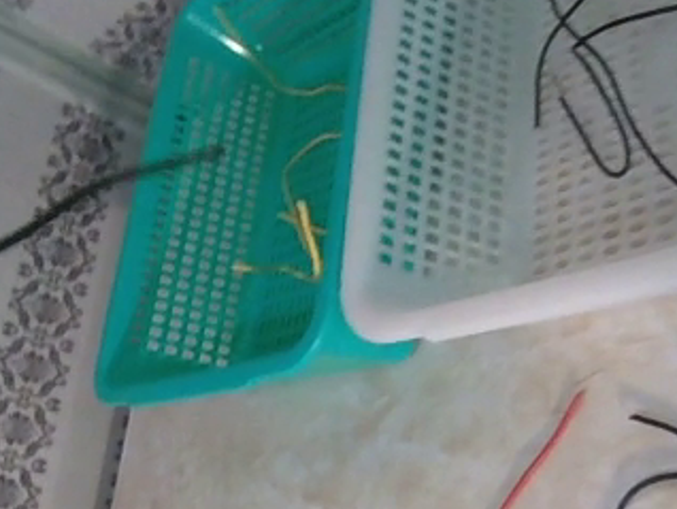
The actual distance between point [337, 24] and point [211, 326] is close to 26.0 cm.
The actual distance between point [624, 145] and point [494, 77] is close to 10.7 cm.
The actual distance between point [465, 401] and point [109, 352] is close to 27.9 cm.
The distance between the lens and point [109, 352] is 62.9 cm.
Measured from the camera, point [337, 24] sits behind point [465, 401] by 21.2 cm.
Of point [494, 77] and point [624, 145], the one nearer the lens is point [624, 145].
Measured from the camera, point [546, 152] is 49.9 cm away.
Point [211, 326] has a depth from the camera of 67.4 cm.
